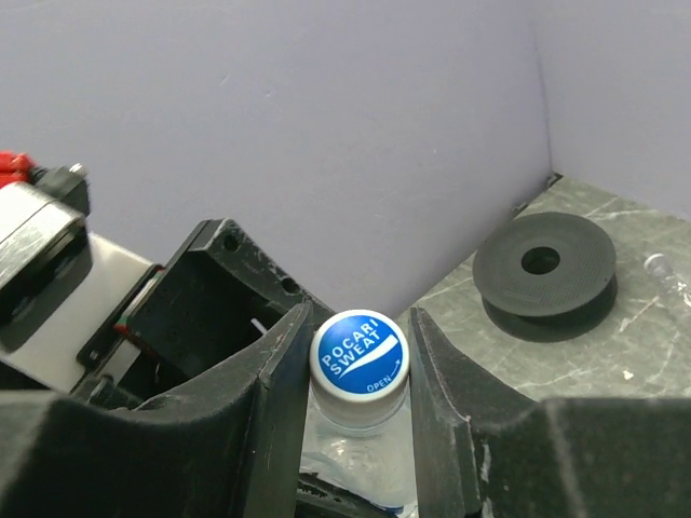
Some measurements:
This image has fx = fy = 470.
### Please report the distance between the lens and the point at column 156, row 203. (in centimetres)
It's 55.7 cm away.

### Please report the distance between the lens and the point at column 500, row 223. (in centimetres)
It's 86.2 cm away.

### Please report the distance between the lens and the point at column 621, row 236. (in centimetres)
It's 70.5 cm away.

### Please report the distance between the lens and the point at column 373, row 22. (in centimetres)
It's 59.2 cm away.

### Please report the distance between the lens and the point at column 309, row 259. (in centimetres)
It's 68.9 cm away.

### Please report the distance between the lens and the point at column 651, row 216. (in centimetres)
It's 70.8 cm away.

